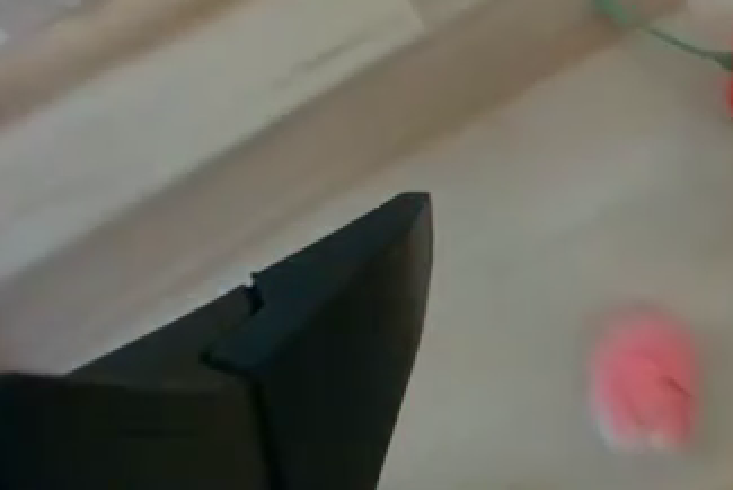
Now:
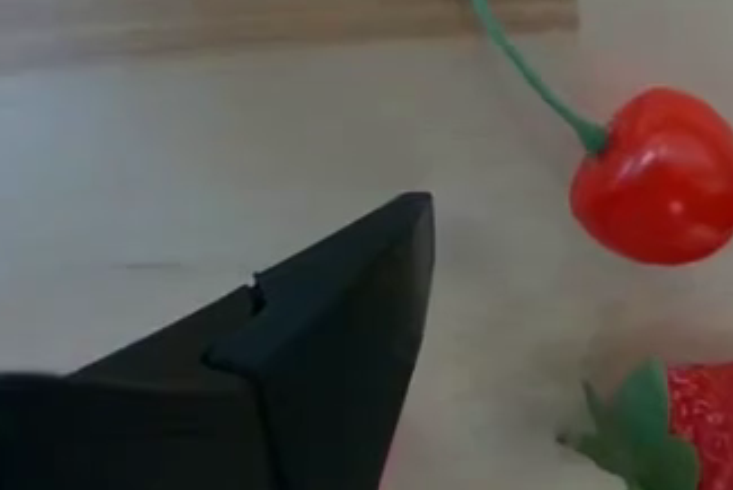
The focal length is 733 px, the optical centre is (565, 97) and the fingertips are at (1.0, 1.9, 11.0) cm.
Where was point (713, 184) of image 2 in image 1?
out of view
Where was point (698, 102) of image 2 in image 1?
out of view
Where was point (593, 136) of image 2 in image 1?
[730, 61]
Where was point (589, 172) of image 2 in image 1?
out of view
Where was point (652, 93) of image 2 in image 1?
out of view
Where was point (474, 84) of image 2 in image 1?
[637, 68]
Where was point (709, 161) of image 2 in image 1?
out of view
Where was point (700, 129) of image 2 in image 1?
out of view
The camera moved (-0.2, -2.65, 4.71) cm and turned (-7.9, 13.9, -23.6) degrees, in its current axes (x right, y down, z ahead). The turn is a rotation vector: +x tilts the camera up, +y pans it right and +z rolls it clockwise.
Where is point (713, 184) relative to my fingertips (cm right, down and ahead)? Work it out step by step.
In image 1: out of view, so can't triangulate
Depth ≈ 10.1 cm
Right of the camera = (x - centre x) * depth / focal length = (713 - 565) * 10.1 / 733 = 2.0 cm
Down from the camera = (y - centre y) * depth / focal length = (184 - 97) * 10.1 / 733 = 1.2 cm
Offset = (right, down, depth) - fingertips = (2.0, 1.2, 10.1) - (1.0, 1.9, 11.0) = (1.0, -0.7, -0.9) cm
Between the fingers? yes
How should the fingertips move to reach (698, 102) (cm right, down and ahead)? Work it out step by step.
In image 1: out of view, so can't triangulate
Depth ≈ 10.7 cm
Right of the camera = (x - centre x) * depth / focal length = (698 - 565) * 10.7 / 733 = 1.9 cm
Down from the camera = (y - centre y) * depth / focal length = (102 - 97) * 10.7 / 733 = 0.1 cm
Offset = (right, down, depth) - fingertips = (1.9, 0.1, 10.7) - (1.0, 1.9, 11.0) = (0.9, -1.8, -0.3) cm
Between the fingers? no
